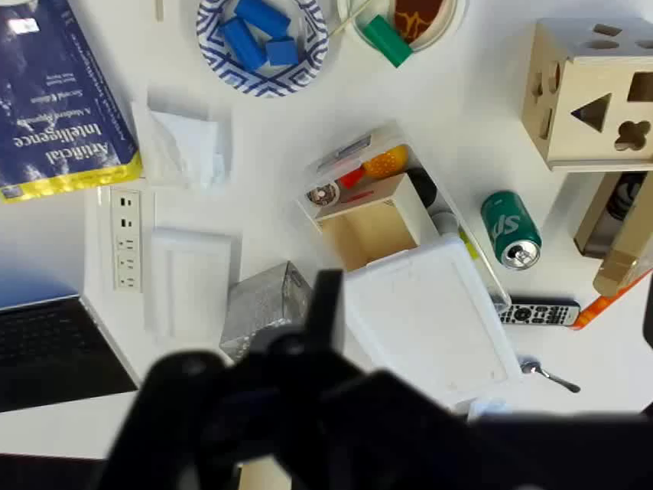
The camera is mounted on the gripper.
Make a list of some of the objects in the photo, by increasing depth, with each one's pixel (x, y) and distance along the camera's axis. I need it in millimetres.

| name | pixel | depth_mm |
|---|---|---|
| green block | [379, 32] | 679 |
| blue block | [250, 55] | 683 |
| blue block | [283, 51] | 686 |
| white plastic container | [349, 158] | 748 |
| green soda can | [516, 240] | 764 |
| white plastic container | [423, 315] | 813 |
| white power strip | [125, 204] | 815 |
| open cardboard box | [371, 220] | 817 |
| black remote control | [532, 311] | 990 |

